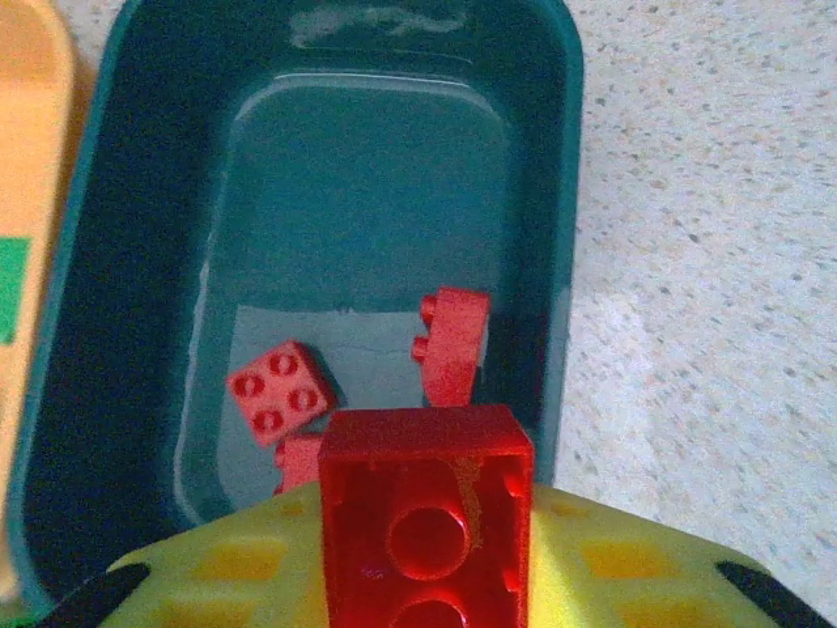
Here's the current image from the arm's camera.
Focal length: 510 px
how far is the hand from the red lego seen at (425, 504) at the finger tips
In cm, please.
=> roughly 2.1 cm
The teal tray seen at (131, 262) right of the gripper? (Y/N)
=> N
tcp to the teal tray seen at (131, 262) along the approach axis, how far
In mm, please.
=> roughly 113 mm
